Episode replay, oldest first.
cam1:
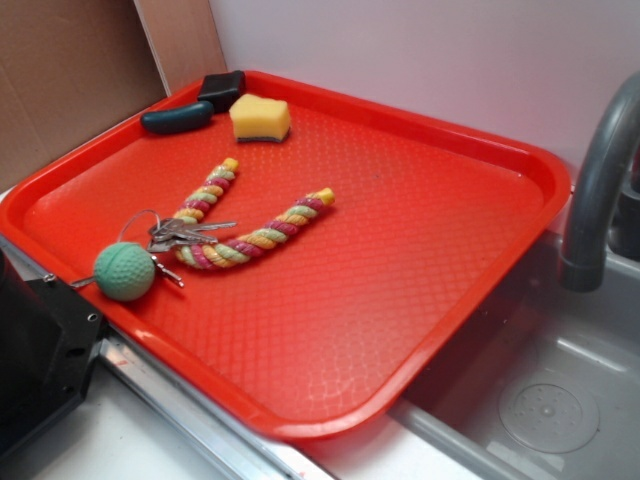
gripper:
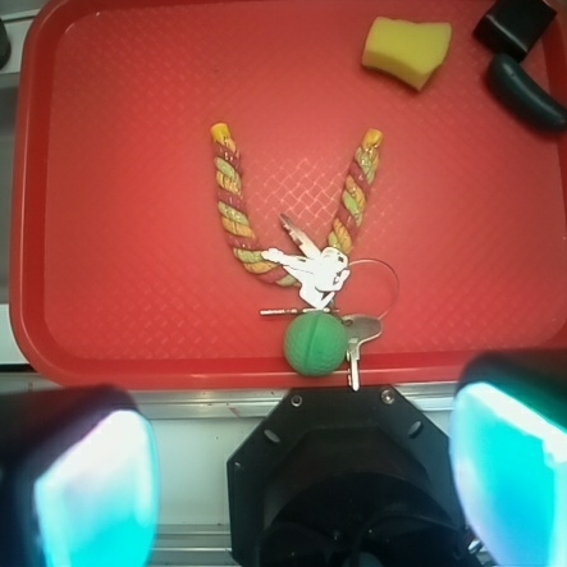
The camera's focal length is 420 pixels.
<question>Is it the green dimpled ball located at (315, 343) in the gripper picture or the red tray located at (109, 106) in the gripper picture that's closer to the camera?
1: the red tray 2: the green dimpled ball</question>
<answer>2</answer>
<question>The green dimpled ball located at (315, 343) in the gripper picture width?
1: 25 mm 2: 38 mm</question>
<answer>2</answer>
